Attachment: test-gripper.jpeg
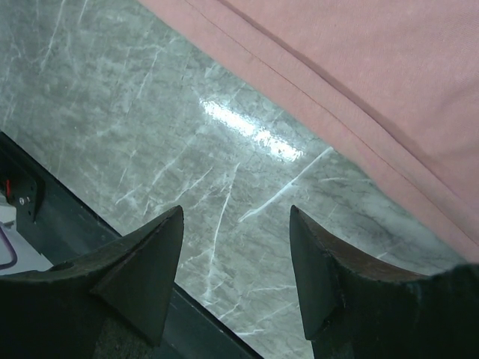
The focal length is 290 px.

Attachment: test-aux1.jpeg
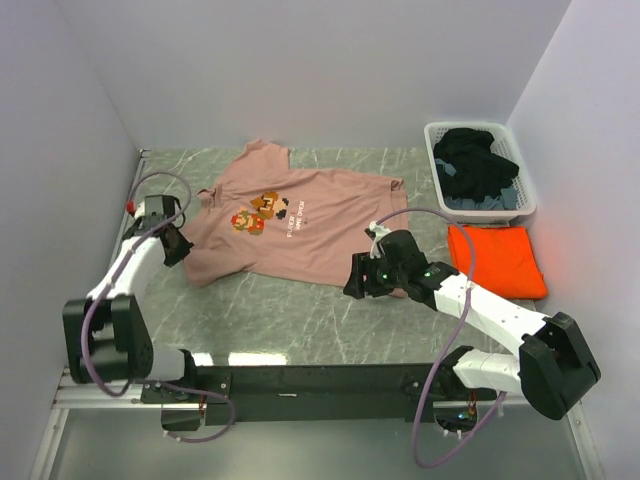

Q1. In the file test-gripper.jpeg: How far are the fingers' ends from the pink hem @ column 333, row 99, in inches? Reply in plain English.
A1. Straight-line range from the fingertips to the pink hem @ column 333, row 99: 3.9 inches.

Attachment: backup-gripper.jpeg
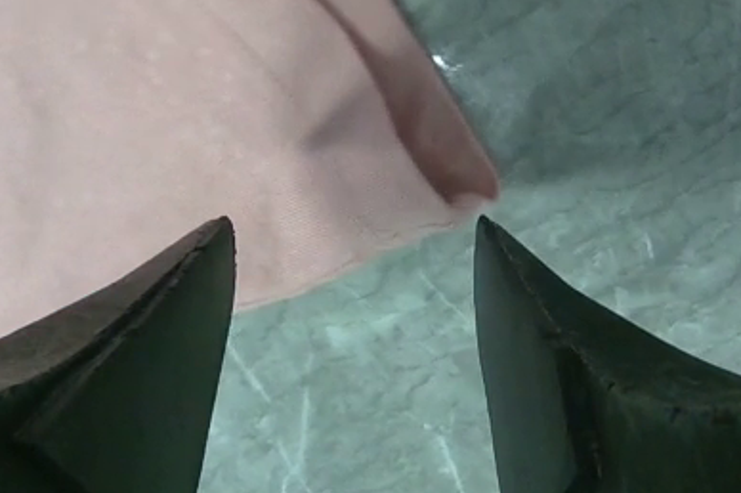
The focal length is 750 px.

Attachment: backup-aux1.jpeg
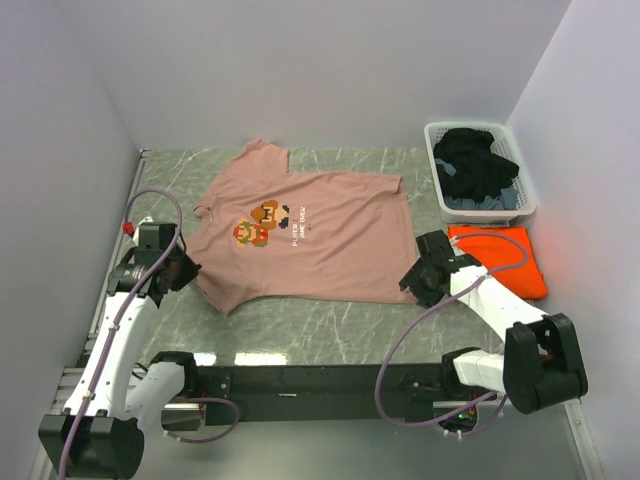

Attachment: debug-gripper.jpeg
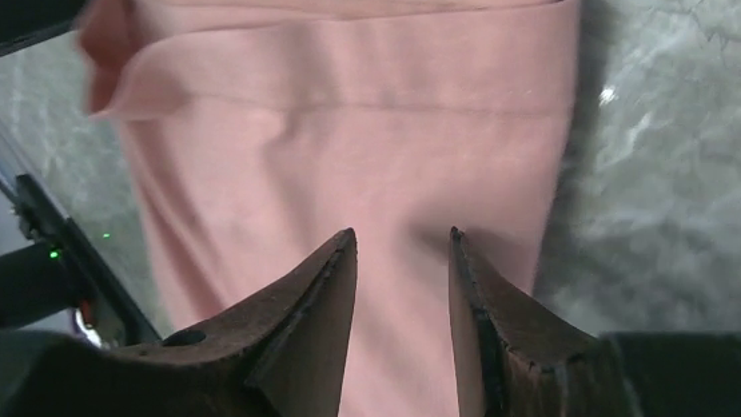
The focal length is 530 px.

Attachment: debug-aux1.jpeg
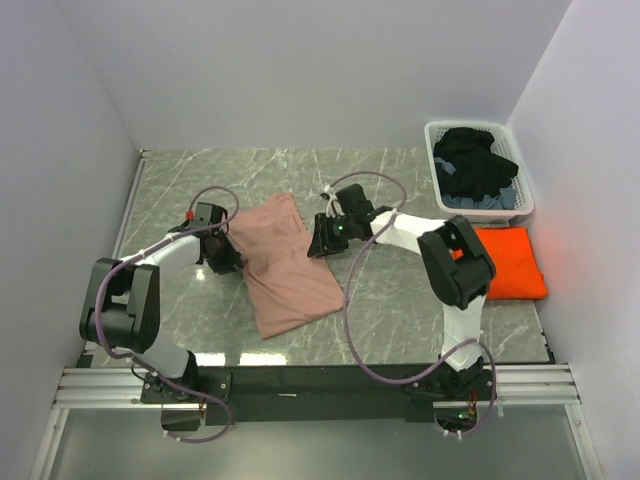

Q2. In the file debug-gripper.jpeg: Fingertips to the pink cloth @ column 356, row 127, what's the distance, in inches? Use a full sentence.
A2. The Euclidean distance from the gripper fingertips to the pink cloth @ column 356, row 127 is 1.6 inches.

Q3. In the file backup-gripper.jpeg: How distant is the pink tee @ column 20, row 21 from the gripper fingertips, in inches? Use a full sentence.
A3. The gap between the jaw tips and the pink tee @ column 20, row 21 is about 3.6 inches.

